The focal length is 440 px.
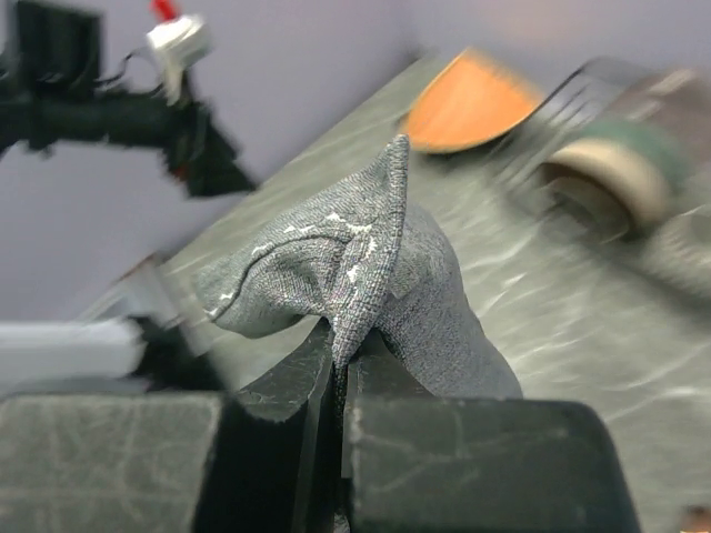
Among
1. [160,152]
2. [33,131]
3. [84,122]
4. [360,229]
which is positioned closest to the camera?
[360,229]

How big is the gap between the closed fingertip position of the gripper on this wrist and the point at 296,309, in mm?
22

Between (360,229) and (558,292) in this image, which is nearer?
(360,229)

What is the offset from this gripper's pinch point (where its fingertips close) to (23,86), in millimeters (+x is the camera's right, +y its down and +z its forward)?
(-277, -166, 209)

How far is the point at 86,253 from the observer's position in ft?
2.567

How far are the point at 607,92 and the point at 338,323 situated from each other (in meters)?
0.726

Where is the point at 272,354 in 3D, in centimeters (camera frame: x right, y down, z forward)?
(-14.3, 14.1, 68.2)

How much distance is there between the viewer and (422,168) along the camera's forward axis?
0.781 m

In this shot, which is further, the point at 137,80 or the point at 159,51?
the point at 137,80

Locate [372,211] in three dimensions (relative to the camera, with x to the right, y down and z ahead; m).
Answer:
(0.003, -0.016, 0.130)

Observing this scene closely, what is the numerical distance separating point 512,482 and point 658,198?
0.593m

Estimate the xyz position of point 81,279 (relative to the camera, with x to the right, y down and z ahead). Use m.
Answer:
(-0.527, 0.028, 0.807)

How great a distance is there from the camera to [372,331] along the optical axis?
117 millimetres

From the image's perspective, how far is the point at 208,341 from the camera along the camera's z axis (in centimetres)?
73.1

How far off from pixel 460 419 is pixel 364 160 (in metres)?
0.827

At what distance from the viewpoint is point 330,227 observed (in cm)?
13.2

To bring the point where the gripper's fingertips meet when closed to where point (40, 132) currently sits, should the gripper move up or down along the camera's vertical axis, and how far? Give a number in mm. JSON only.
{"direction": "up", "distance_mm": 133}

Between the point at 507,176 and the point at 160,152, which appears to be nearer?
the point at 160,152

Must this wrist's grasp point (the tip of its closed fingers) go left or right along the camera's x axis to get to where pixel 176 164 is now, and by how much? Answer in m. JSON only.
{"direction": "left", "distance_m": 0.187}

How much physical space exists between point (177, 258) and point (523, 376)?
661 millimetres

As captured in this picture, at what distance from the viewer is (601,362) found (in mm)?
538

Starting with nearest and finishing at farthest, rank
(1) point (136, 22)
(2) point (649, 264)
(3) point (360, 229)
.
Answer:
(3) point (360, 229), (2) point (649, 264), (1) point (136, 22)

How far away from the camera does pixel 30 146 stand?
0.373 m

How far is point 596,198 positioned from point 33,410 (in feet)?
1.912

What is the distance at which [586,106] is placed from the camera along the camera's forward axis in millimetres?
708

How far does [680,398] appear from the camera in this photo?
49.6cm

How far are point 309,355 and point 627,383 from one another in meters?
0.547
